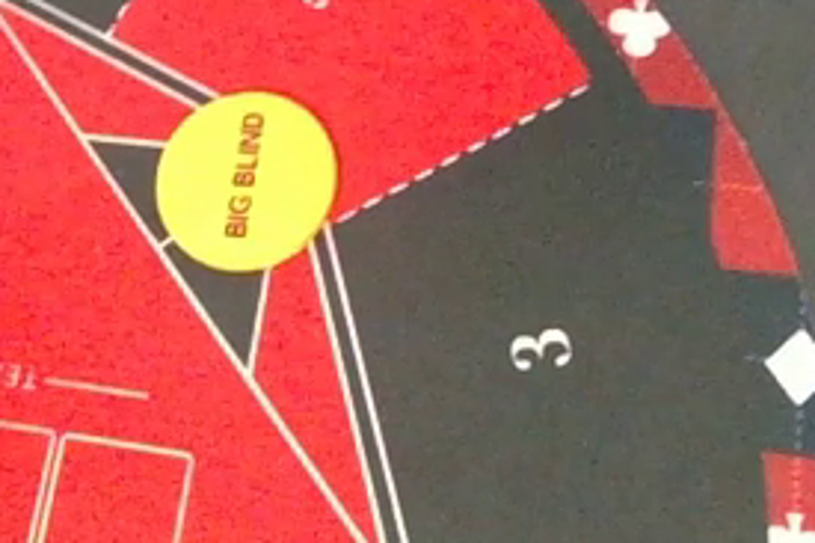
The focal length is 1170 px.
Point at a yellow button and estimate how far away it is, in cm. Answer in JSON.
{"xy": [250, 164], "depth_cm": 30.9}
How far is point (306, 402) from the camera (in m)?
0.288
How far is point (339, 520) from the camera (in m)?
0.276
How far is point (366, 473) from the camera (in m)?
0.279
